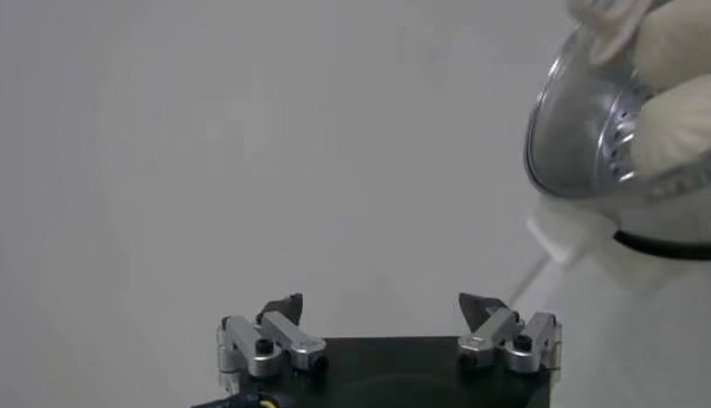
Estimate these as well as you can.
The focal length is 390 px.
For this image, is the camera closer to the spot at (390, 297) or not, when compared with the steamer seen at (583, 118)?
No.

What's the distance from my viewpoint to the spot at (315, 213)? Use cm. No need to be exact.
Approx. 62 cm.

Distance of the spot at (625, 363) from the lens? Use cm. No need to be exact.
Approx. 40 cm.

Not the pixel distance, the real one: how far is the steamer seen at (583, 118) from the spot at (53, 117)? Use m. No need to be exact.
Approx. 0.71 m.

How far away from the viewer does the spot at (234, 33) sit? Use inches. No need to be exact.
Approx. 22 in.

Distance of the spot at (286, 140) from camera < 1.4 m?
Yes.

